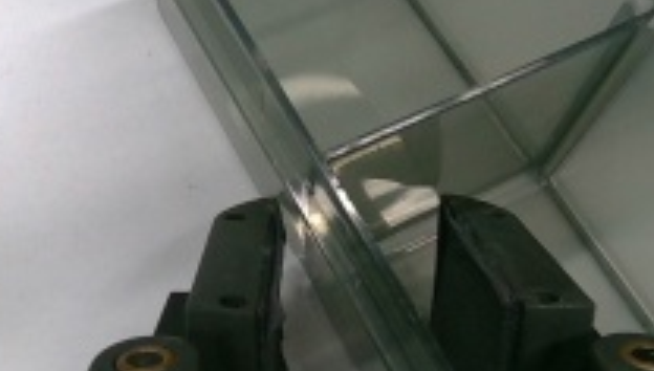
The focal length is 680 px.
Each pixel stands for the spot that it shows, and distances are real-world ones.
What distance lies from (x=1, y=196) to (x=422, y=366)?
85mm

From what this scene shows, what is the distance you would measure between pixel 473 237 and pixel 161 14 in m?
0.083

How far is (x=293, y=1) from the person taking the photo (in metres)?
0.141

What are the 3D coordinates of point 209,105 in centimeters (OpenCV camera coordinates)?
(-2.2, -1.5, 12.8)

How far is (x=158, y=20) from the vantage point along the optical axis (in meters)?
0.138

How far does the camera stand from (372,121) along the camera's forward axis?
0.130 m

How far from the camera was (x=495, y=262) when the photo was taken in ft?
0.256

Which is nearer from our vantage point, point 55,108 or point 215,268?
point 215,268

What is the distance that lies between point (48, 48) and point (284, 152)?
0.242ft

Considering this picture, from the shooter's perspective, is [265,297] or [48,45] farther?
[48,45]

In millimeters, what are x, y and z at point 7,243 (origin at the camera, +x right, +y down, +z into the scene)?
(-54, 10, 114)

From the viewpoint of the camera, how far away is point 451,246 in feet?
0.286

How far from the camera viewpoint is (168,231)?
0.117 metres

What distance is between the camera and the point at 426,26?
0.141 meters

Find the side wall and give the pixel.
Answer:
(312,218)

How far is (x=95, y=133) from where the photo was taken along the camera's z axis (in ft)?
0.410

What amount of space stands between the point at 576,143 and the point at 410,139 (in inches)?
1.61

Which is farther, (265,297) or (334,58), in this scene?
(334,58)
